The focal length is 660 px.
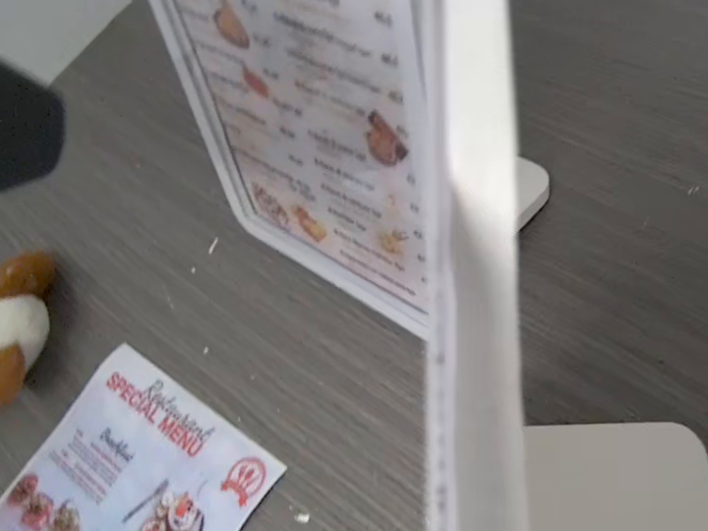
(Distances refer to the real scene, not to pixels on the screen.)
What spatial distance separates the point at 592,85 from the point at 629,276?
124mm

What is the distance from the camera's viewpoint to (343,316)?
0.360 metres

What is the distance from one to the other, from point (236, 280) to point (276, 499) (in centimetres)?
13.3

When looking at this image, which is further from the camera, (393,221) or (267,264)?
(267,264)

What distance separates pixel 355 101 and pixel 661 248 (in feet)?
0.507

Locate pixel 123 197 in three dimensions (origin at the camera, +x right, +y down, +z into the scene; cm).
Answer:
(-14.6, -3.7, 49.3)

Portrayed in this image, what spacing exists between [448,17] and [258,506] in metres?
0.270

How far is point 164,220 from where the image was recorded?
0.462 meters

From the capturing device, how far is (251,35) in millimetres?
298

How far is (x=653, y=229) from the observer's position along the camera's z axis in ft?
1.009

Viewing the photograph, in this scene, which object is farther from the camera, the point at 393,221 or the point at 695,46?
the point at 695,46

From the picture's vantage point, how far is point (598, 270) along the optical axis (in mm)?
308

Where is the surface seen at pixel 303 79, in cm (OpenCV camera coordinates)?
(-1.6, -6.6, 28.5)

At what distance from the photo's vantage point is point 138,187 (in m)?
0.492

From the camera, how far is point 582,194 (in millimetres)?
337

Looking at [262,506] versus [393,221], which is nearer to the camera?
[393,221]

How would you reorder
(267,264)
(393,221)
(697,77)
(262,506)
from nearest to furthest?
(393,221) < (262,506) < (697,77) < (267,264)

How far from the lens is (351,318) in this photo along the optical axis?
358mm

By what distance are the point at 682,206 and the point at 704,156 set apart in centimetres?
3.0

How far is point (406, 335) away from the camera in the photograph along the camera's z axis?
0.337 m

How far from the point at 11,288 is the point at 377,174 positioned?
250mm

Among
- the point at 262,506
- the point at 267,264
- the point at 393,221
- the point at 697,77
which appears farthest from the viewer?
the point at 267,264

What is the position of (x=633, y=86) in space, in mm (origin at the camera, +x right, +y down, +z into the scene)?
(155, -92, 363)
